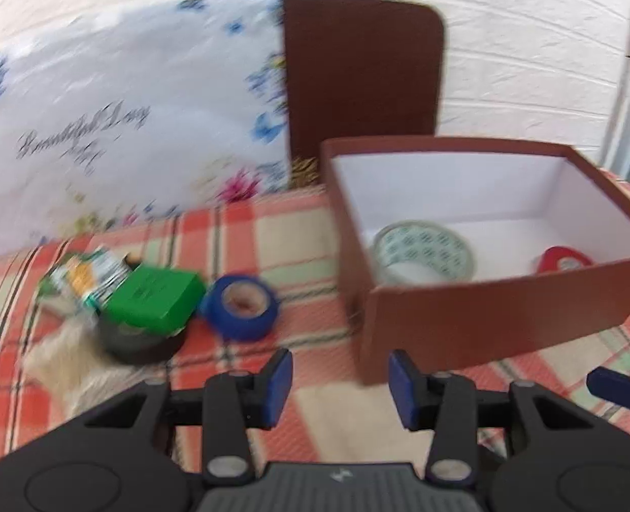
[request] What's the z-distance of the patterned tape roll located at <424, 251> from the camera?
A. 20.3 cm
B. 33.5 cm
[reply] B
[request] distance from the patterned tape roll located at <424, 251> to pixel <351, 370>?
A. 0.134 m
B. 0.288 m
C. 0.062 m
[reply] A
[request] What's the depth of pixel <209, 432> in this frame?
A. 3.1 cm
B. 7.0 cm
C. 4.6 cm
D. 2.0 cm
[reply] B
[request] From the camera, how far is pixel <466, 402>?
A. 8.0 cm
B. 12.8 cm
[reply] A
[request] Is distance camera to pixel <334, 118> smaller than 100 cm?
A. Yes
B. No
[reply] A
